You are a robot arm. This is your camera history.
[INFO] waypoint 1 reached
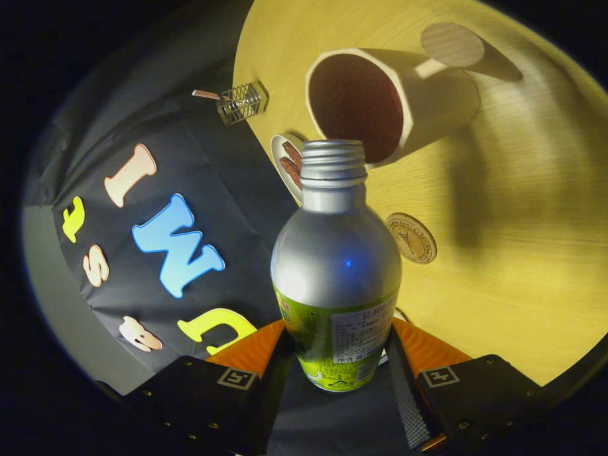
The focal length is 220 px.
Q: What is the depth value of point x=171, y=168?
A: approximately 68.9 centimeters
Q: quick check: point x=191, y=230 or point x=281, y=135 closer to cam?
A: point x=281, y=135
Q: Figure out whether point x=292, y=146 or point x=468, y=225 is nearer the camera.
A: point x=468, y=225
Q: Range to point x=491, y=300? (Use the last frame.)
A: approximately 18.1 centimeters
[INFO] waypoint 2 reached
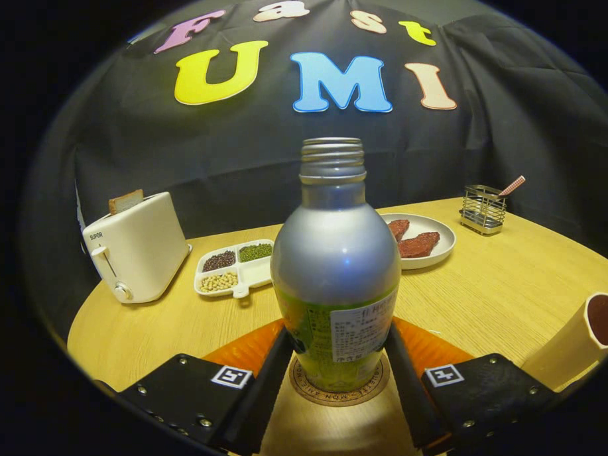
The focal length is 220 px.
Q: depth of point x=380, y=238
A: approximately 8.6 centimeters
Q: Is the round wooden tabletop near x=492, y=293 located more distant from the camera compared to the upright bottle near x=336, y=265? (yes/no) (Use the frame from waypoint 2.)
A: yes
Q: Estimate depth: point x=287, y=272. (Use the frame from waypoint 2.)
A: approximately 8.7 centimeters
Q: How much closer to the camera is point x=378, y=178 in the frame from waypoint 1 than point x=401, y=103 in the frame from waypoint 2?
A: 32.4 centimeters
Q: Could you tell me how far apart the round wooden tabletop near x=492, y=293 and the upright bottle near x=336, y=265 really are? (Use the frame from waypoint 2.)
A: approximately 23.9 centimeters
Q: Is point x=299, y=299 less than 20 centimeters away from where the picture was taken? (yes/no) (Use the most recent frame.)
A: yes
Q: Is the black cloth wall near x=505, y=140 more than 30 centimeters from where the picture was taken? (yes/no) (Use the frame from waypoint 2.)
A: yes
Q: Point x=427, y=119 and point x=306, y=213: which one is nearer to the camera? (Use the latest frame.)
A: point x=306, y=213
